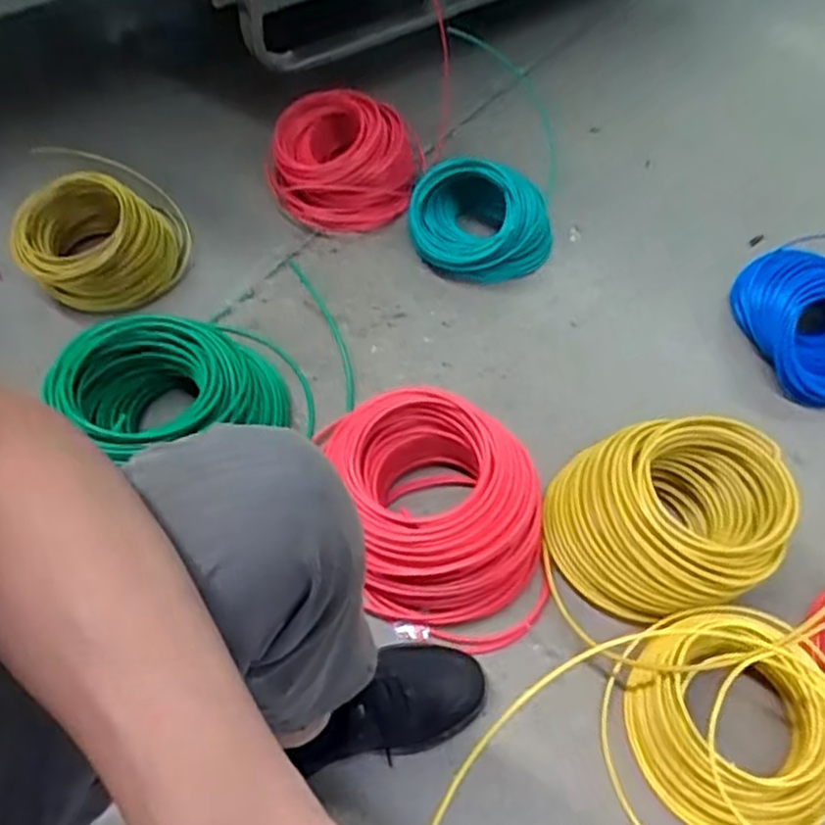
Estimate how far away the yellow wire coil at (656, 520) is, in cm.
89.8
